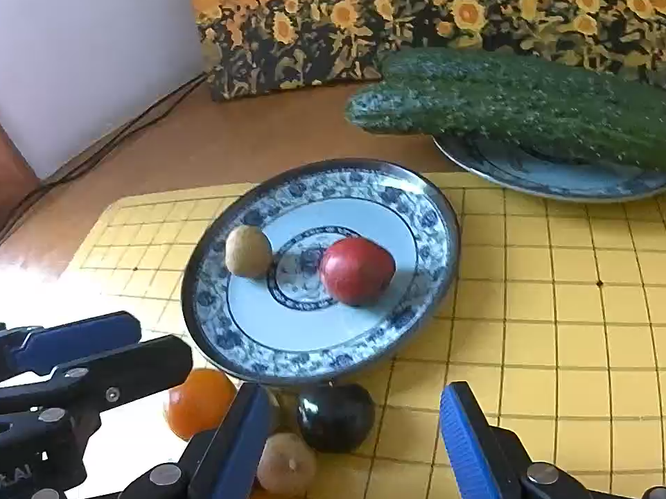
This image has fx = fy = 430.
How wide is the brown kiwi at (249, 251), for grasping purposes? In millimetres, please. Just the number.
25
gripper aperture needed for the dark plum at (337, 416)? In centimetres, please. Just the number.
3.0
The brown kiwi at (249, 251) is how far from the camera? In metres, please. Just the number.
0.216
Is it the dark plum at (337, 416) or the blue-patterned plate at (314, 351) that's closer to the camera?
dark plum
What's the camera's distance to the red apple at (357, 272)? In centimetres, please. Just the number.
18.5
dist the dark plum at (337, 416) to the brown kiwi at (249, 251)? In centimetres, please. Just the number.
10.4
